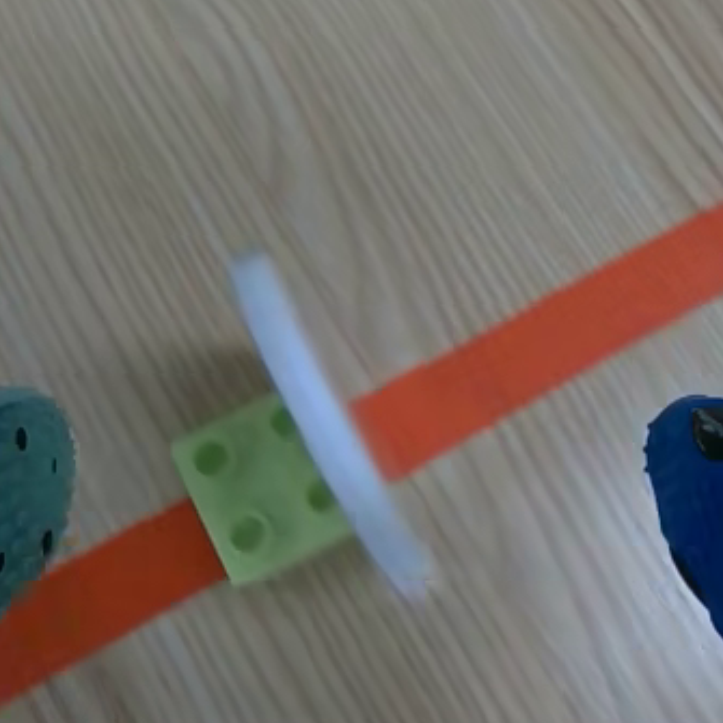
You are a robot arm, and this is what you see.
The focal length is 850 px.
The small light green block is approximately 2.6cm in width.
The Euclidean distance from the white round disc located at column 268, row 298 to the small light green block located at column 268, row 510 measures 5.1cm.
